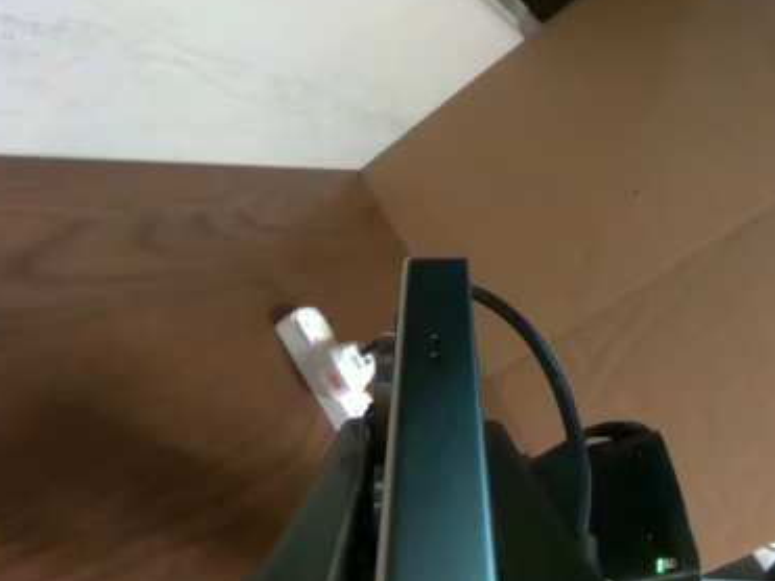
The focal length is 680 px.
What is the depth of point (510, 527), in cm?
6.5
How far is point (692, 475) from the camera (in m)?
0.977
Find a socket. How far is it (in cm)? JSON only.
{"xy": [320, 354], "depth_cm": 71.3}
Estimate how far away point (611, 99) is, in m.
1.013
